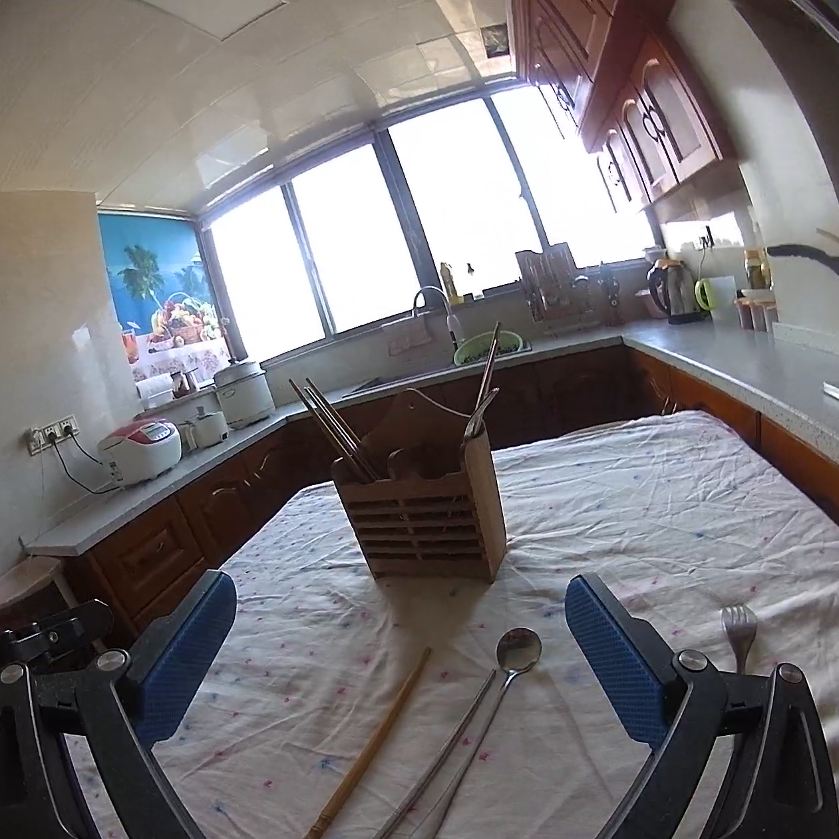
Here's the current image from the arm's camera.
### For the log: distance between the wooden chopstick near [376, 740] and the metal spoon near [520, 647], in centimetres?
Around 12.5 centimetres, point to point.

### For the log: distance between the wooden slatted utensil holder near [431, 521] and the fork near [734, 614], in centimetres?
Around 28.9 centimetres, point to point.

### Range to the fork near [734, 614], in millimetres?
Approximately 215 millimetres.

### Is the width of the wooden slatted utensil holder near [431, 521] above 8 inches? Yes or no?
no

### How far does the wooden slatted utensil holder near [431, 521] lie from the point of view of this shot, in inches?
Approximately 15.3 inches.

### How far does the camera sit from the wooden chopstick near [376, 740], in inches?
I'd say 9.2 inches.

